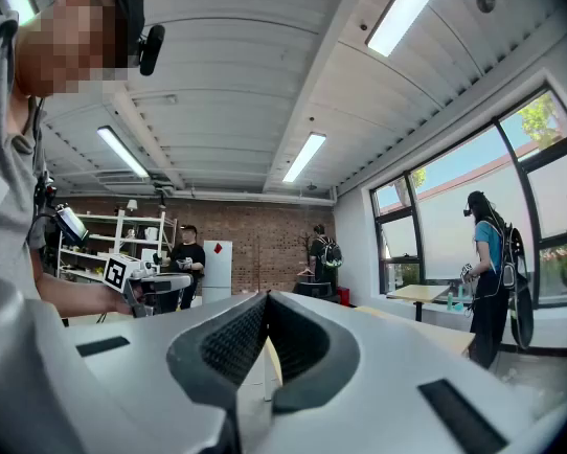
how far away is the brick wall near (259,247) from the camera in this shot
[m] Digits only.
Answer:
3.08
